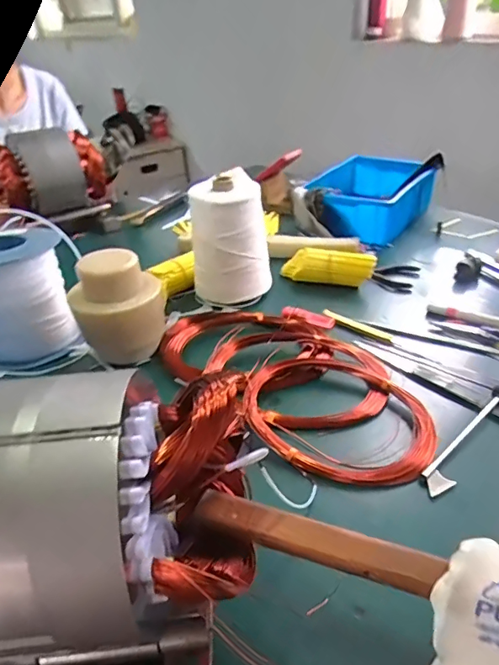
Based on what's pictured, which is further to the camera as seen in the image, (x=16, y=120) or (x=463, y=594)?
(x=16, y=120)

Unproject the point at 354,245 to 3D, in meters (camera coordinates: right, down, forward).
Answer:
(0.192, -0.154, 0.882)

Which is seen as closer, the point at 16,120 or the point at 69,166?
the point at 69,166

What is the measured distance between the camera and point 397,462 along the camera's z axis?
45.1cm

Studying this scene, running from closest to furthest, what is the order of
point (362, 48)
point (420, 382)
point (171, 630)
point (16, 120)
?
point (171, 630) < point (420, 382) < point (16, 120) < point (362, 48)

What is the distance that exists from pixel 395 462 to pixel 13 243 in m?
0.541

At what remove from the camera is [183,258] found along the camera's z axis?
2.638ft

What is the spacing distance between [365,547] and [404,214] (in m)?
0.800

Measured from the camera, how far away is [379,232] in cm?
92.3

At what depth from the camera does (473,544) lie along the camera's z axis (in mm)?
248

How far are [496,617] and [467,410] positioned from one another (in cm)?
32.2

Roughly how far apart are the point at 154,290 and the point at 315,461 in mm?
309

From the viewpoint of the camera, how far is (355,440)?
1.588 feet

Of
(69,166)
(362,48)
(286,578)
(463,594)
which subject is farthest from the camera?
(362,48)

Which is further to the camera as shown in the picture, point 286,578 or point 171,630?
point 286,578

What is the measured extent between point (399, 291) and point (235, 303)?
26.4cm

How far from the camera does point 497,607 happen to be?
215 mm

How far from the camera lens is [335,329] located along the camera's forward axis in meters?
0.677

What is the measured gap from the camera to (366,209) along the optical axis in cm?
89.8

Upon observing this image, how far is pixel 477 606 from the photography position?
22.0cm

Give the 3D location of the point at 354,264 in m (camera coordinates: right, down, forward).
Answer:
(0.165, -0.103, 0.758)

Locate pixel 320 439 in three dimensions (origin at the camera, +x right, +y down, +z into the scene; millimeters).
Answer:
(74, 112, 484)

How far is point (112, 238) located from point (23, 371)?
0.561 m
